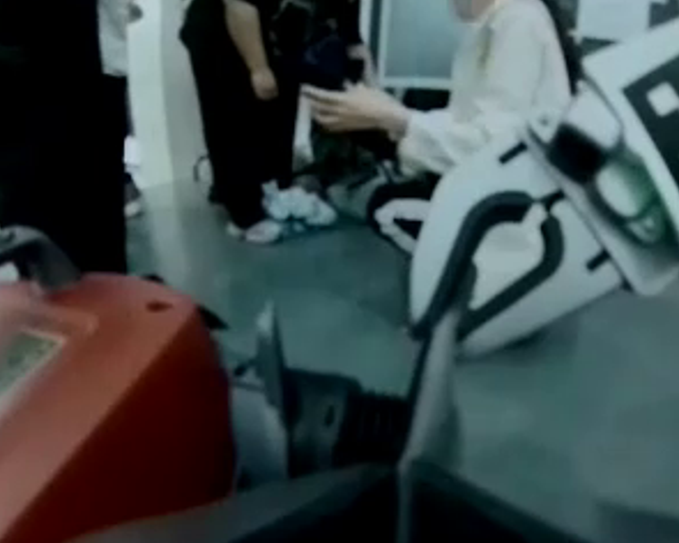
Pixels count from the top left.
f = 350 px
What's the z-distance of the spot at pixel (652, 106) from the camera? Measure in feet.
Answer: 0.3 feet
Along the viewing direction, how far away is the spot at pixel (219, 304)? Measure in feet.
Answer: 3.2 feet
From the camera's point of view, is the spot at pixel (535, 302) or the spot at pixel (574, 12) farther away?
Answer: The spot at pixel (574, 12)
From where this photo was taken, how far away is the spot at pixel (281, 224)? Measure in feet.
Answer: 4.7 feet
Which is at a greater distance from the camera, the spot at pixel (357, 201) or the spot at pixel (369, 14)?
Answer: The spot at pixel (369, 14)
